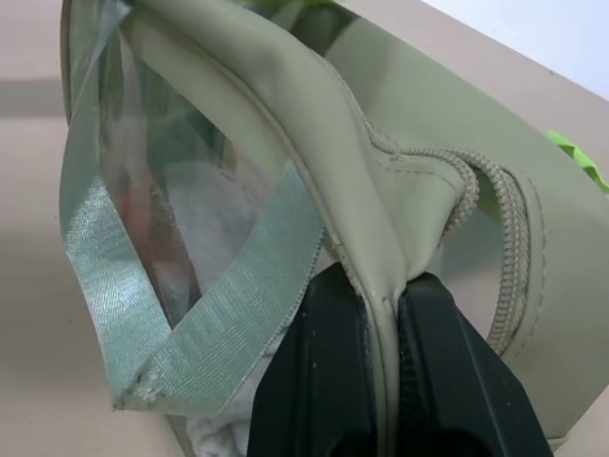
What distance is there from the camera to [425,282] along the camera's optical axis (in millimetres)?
80

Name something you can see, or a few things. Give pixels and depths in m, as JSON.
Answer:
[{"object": "zipper", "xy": [514, 226], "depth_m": 0.096}]

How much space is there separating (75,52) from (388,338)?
187 millimetres

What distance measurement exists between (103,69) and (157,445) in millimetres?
145

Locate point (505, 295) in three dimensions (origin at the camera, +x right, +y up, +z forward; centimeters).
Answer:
(3.9, -1.3, 9.7)

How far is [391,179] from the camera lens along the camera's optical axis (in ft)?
0.324

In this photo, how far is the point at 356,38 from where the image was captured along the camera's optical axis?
171 millimetres

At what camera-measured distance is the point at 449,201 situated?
9.1cm

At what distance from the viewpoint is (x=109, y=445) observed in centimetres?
19.8

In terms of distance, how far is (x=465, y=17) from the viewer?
2.356 feet

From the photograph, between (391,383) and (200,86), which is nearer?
(391,383)

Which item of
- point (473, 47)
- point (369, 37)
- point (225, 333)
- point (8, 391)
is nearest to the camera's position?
point (225, 333)

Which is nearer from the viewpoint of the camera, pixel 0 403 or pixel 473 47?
pixel 0 403

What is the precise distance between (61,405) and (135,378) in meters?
0.111

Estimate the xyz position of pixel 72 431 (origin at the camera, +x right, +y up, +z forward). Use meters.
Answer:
(-0.090, -0.079, 0.201)

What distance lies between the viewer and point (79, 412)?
207mm

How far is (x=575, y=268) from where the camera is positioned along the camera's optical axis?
10.0 cm

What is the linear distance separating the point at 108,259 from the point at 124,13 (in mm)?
82
